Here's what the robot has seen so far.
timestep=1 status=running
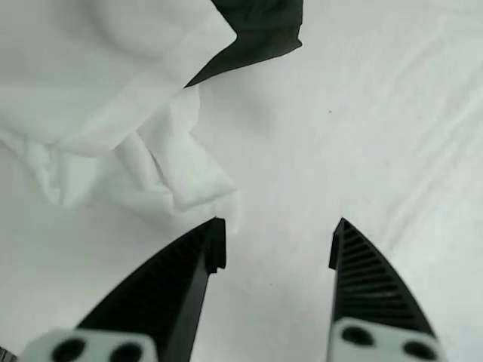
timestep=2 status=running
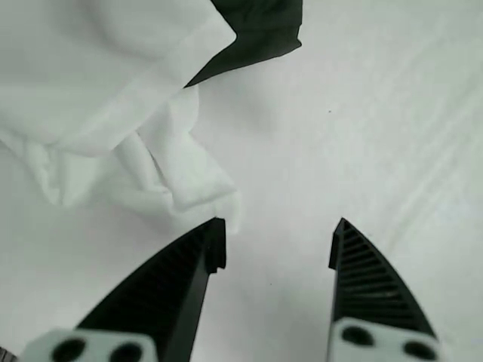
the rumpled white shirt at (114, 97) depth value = 14.7 cm
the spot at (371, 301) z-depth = 8.7 cm
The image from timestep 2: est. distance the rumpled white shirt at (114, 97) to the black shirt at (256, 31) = 6.8 cm
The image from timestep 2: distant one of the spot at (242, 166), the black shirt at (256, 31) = the spot at (242, 166)
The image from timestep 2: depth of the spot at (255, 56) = 15.8 cm
